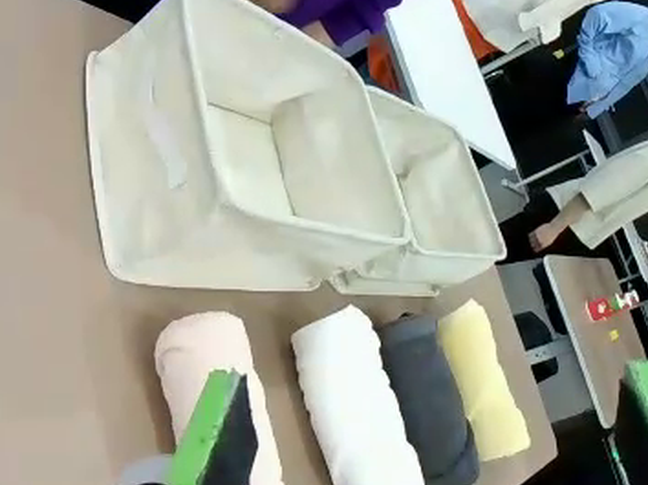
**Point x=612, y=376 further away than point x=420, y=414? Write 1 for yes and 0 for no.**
1

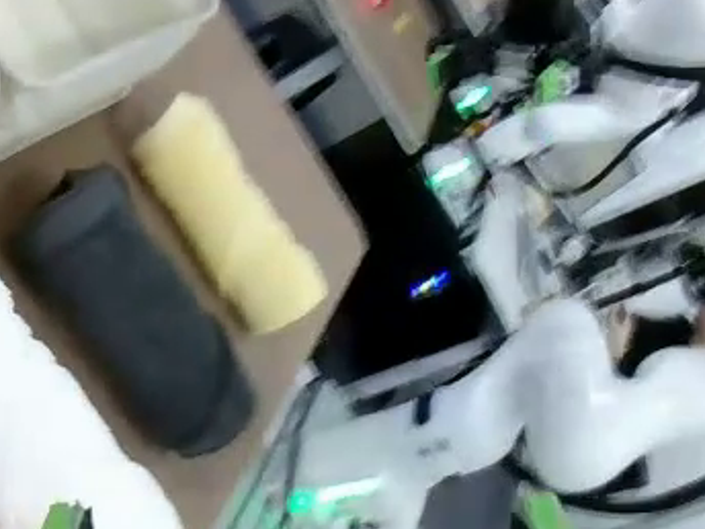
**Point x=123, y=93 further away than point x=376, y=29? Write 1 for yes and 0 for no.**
0

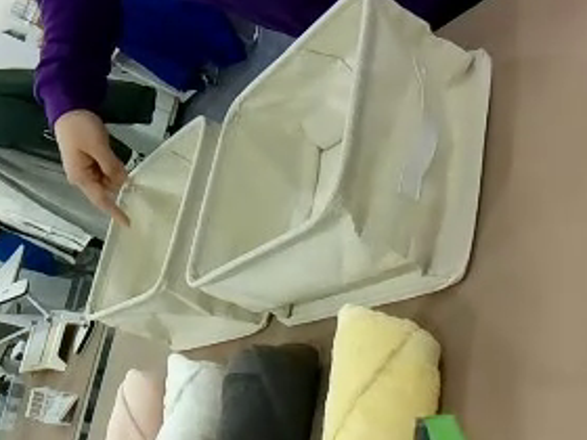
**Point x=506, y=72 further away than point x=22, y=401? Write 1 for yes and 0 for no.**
0

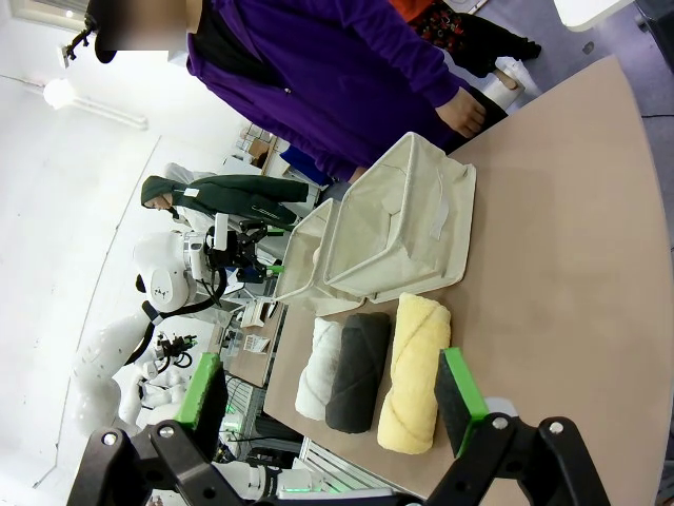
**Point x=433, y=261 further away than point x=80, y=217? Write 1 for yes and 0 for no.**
0

